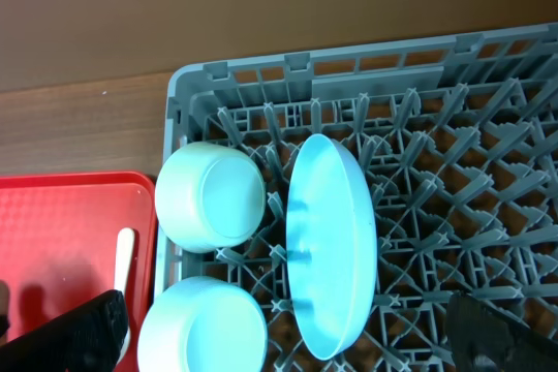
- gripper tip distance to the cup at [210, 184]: 22.5 centimetres
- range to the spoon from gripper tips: 38.7 centimetres
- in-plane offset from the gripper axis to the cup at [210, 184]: left 7.0 centimetres / down 5.5 centimetres
